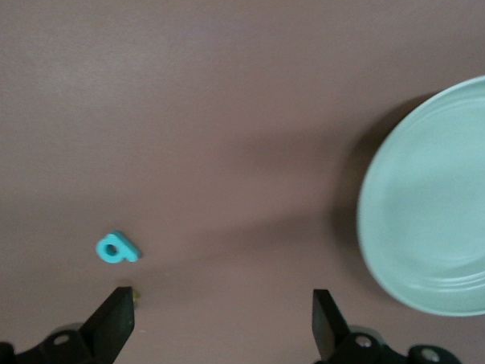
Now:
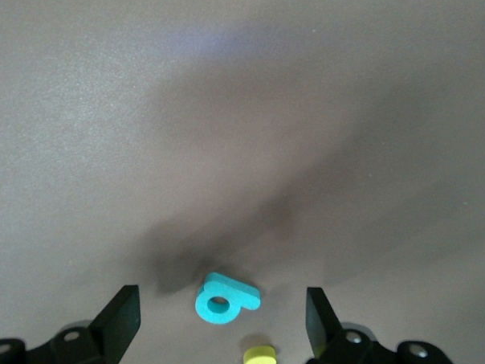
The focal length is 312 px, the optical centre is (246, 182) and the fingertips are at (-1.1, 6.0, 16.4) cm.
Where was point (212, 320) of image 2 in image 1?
[103, 257]
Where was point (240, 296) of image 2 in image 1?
[126, 251]
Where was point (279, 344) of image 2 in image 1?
[140, 290]
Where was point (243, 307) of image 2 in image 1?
[125, 258]
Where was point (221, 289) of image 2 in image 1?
[116, 242]
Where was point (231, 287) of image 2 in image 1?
[123, 243]
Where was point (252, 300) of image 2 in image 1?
[133, 256]
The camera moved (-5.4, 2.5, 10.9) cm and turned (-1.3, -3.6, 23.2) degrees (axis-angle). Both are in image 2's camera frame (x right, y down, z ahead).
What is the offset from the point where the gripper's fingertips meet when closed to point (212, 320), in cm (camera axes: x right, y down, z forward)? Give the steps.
Same point in image 1: (103, 257)
Lens distortion: small
Corrected for the turn = (103, 257) rotated by (1.3, 3.6, -23.2) degrees = (165, 293)
Parallax in x = 165 − 212 = -47 px
Pixels from centre = 165 − 246 = -81 px
Depth = (focal length × move right − pixels from centre × move ahead) ÷ parallax = (312 × (-5.4) − (-81) × 10.9) ÷ (-47) = (-1684.8 − (-882.9)) ÷ (-47) = -801.9 ÷ (-47) = 17.1 cm
Right of the camera = (x − centre x) × depth ÷ focal length = (212 − 246) × 17.1 ÷ 312 = -1.9 cm
Down from the camera = (y − centre y) × depth ÷ focal length = (320 − 182) × 17.1 ÷ 312 = 7.6 cm
From the fingertips = (right, down, depth) − fingertips = (-1.9, 7.6, 17.1) − (-1.1, 6.0, 16.4) = (-0.8, 1.6, 0.7) cm
Would closing now pinch that exact spot? maybe
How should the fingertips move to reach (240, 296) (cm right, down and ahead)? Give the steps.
Same point in image 1: (126, 251)
Lens distortion: small
Corrected for the turn = (126, 251) rotated by (1.3, 3.6, -23.2) degrees = (182, 279)
Parallax in x = 182 − 240 = -58 px
Pixels from centre = 182 − 246 = -64 px
Depth = (focal length × move right − pixels from centre × move ahead) ÷ parallax = (312 × (-5.4) − (-64) × 10.9) ÷ (-58) = (-1684.8 − (-697.6)) ÷ (-58) = -987.2 ÷ (-58) = 17.0 cm
Right of the camera = (x − centre x) × depth ÷ focal length = (240 − 246) × 17.0 ÷ 312 = -0.3 cm
Down from the camera = (y − centre y) × depth ÷ focal length = (296 − 182) × 17.0 ÷ 312 = 6.2 cm
From the fingertips = (right, down, depth) − fingertips = (-0.3, 6.2, 17.0) − (-1.1, 6.0, 16.4) = (0.8, 0.2, 0.6) cm
Would closing now pinch that exact spot? yes
